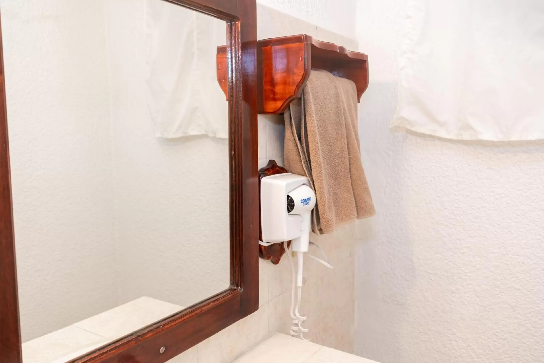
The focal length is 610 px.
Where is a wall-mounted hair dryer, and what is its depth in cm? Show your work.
Position in the image: (288, 212)
Edge pixels: (281, 174), (300, 286)
Apparent size = sqrt((300 - 281)^2 + (286 - 174)^2) = 114 px
Actual size ≈ 25.4 cm
Depth = focal length * actual size / apparent size = 610 * 25.4 / 114 = 135.9 cm
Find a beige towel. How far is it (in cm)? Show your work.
Position in the image: (328, 150)
Edge pixels: (315, 70), (341, 223)
Apparent size = sqrt((341 - 315)^2 + (223 - 70)^2) = 155 px
Actual size ≈ 36.7 cm
Depth = focal length * actual size / apparent size = 610 * 36.7 / 155 = 144.4 cm
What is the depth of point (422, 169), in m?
1.783
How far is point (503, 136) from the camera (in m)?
1.599
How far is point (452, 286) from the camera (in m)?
1.765
